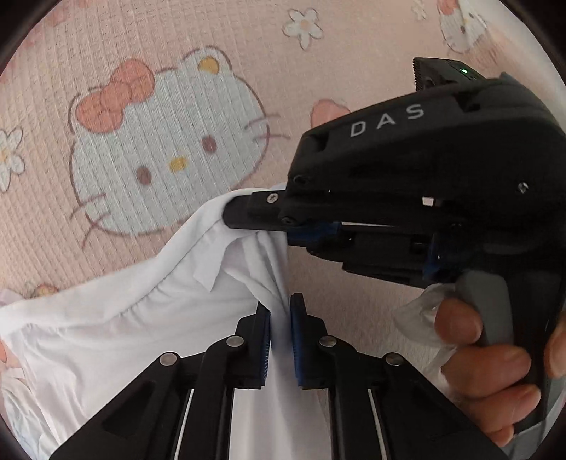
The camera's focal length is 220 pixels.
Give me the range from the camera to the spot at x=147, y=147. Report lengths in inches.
5.5in.
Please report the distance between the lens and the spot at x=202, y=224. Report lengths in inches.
5.5in.
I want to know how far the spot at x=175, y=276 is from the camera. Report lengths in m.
0.138m.
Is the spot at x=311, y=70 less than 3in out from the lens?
No.
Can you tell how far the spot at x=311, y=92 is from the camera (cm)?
20.0cm.
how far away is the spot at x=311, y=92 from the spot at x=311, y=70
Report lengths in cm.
2.8cm.
